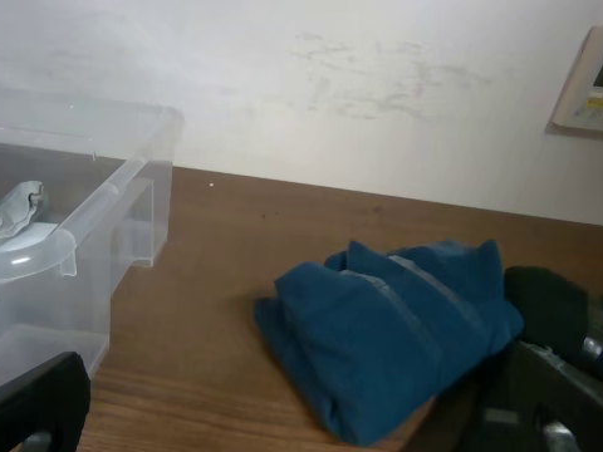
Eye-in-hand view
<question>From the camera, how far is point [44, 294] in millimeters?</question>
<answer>208 millimeters</answer>
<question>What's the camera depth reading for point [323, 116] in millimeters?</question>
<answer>585 millimeters</answer>
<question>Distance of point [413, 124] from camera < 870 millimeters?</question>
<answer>Yep</answer>
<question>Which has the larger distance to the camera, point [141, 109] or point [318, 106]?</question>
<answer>Point [318, 106]</answer>
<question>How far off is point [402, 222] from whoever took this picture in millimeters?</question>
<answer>570 millimeters</answer>
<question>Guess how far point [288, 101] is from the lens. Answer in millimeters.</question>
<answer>577 millimeters</answer>
